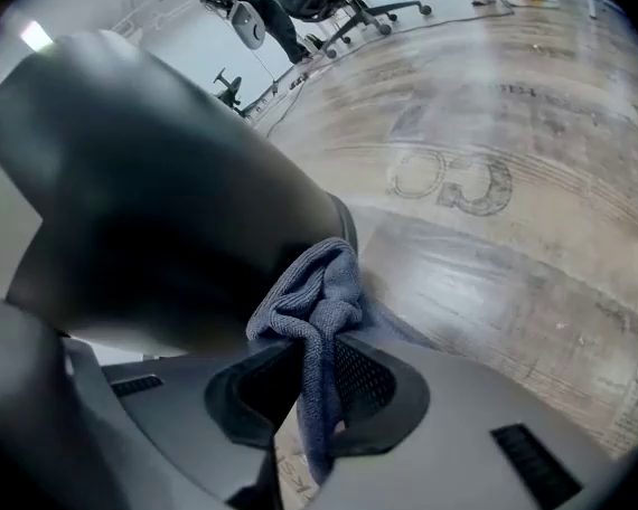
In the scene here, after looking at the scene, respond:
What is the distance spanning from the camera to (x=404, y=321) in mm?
111

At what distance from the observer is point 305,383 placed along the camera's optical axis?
9.2 cm

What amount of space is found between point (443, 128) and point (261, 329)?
0.825 ft

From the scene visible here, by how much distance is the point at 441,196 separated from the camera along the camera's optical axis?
11.9cm

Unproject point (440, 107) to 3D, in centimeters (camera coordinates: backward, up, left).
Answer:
(-13.9, 18.0, -15.0)

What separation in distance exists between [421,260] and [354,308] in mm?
63

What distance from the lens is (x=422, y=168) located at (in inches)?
5.40

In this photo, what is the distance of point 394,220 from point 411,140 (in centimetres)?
10.7

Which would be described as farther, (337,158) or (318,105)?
(318,105)

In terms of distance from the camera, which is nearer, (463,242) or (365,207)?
(463,242)

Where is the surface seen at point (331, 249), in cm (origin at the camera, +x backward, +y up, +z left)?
(-10.7, 0.3, -0.8)

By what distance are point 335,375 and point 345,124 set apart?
1.132 feet

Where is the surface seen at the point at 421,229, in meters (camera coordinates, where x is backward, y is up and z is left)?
(-0.123, 0.020, -0.082)

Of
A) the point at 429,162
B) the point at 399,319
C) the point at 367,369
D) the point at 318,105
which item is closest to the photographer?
the point at 367,369

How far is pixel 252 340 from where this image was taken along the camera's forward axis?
0.09m

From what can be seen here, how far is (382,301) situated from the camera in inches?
4.93

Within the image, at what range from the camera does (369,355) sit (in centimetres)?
6.9

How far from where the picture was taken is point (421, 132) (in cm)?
14.8

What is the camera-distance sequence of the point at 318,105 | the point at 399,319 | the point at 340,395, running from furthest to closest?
the point at 318,105, the point at 399,319, the point at 340,395

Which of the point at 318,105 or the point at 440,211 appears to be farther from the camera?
the point at 318,105

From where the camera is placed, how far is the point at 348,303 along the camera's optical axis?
104 mm

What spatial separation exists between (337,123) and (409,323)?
1.113ft

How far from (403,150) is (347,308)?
176 mm
